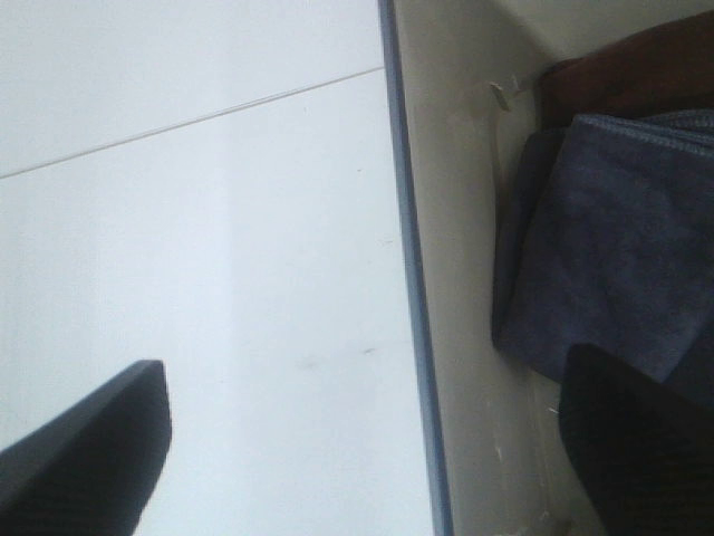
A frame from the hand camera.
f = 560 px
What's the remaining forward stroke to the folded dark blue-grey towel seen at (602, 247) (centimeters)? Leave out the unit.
22.1
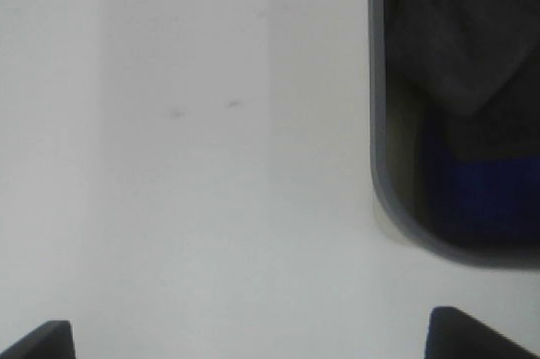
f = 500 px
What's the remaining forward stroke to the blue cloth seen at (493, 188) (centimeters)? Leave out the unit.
26.5
